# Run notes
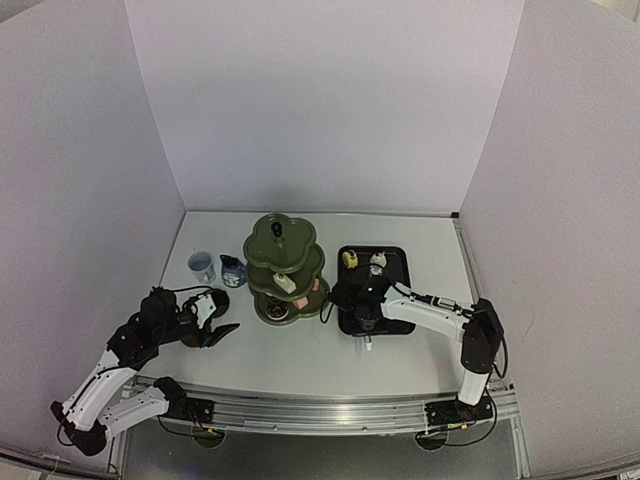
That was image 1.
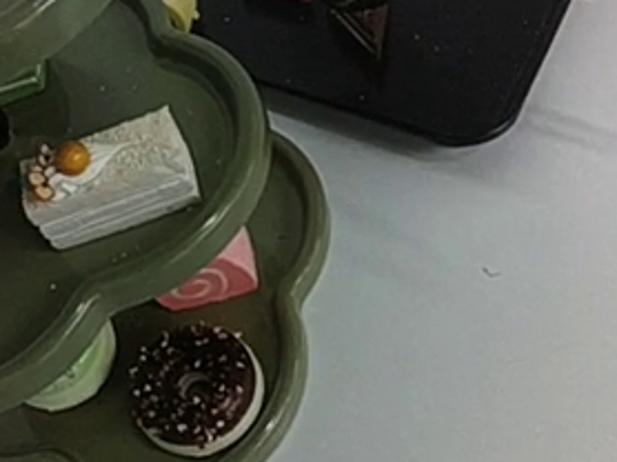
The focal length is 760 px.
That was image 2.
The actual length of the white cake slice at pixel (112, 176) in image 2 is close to 0.07 metres.
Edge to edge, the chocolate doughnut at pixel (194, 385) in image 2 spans 0.07 metres.
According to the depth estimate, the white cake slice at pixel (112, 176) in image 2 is 0.28 metres from the camera.
